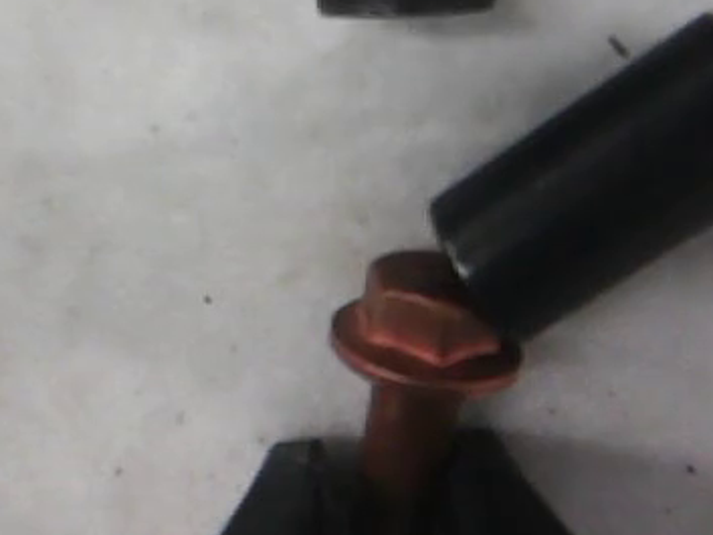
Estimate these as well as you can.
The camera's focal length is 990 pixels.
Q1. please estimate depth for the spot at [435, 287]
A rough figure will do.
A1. approx. 10cm

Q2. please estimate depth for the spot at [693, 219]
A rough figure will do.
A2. approx. 9cm

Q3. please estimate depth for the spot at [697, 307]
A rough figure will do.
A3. approx. 11cm

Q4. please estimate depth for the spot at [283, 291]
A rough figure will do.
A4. approx. 11cm

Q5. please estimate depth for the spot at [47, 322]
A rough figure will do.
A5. approx. 11cm

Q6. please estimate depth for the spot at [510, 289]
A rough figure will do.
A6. approx. 9cm

